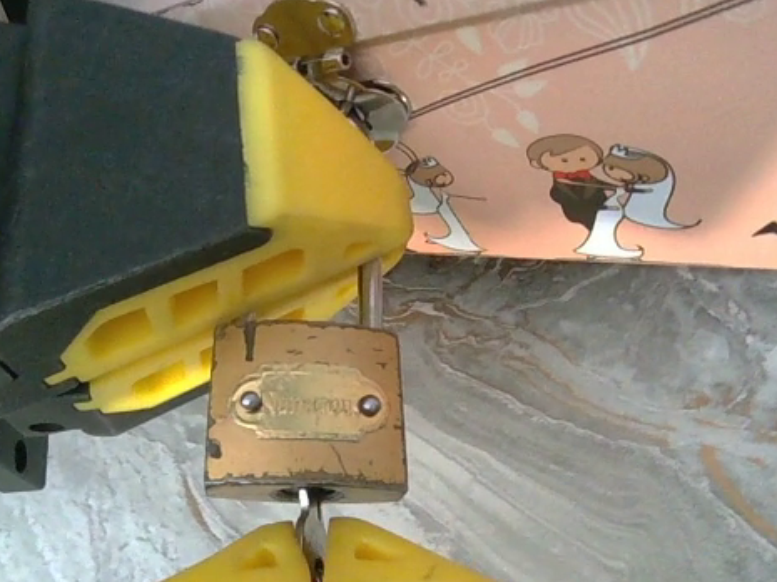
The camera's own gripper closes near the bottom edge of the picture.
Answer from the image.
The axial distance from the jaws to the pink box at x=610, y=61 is 4 centimetres.
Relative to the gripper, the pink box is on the right.
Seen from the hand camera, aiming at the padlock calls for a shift up.
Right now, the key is 1 centimetre from the gripper tips.
